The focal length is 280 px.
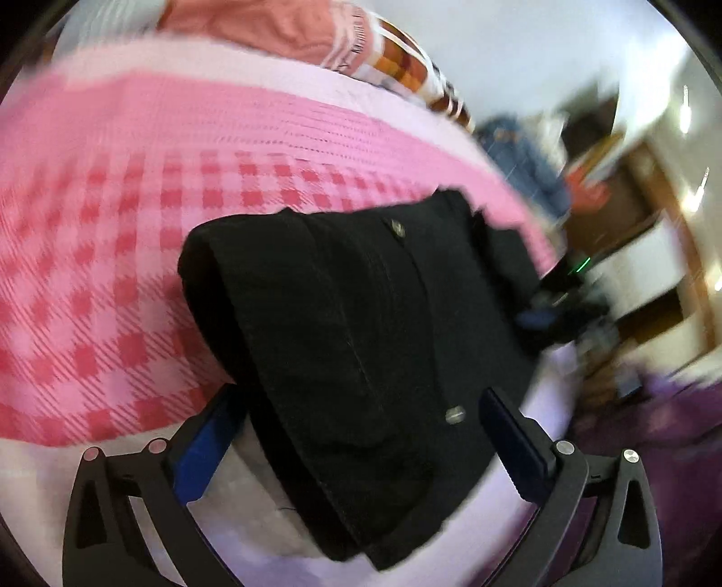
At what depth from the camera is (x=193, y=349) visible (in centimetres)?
10.6

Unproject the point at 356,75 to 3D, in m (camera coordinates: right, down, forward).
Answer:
(-0.009, -0.414, 0.374)

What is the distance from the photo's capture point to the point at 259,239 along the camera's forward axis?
0.089 metres

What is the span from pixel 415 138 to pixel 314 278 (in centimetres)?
40.9

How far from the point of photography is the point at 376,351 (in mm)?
113

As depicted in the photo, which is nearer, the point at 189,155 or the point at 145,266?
the point at 145,266

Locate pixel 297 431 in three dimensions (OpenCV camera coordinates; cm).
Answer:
(-2.0, 4.0, 7.9)

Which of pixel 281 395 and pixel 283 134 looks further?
pixel 283 134

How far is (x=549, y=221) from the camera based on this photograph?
33.32 inches

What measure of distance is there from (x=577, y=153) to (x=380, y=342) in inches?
95.13

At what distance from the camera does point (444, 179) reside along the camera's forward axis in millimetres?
375

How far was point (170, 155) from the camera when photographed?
0.130 meters

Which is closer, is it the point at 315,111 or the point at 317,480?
the point at 317,480

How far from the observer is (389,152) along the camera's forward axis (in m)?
0.305

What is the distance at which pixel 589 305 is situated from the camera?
25.0 centimetres

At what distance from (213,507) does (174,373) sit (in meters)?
0.060

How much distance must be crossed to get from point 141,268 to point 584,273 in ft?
1.490
